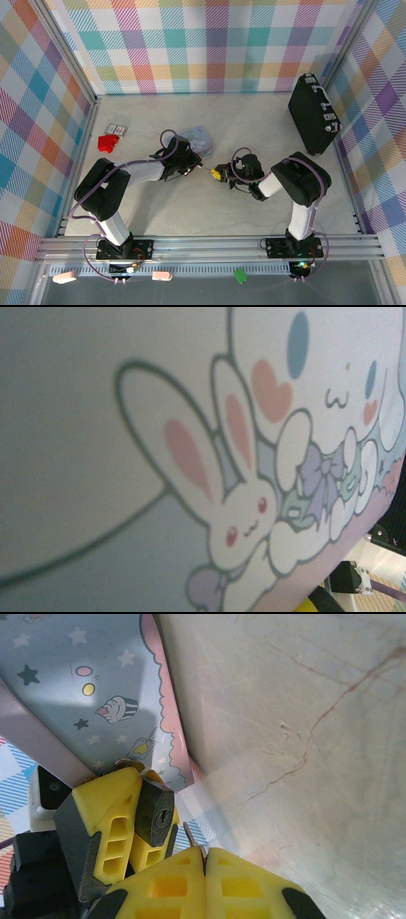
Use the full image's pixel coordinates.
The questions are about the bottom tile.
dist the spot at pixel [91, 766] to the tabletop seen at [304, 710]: 5 inches
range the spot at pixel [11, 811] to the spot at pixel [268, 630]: 32 inches
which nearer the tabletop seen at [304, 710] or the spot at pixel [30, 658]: the tabletop seen at [304, 710]
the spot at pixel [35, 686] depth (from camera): 4 inches
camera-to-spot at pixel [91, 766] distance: 5 inches
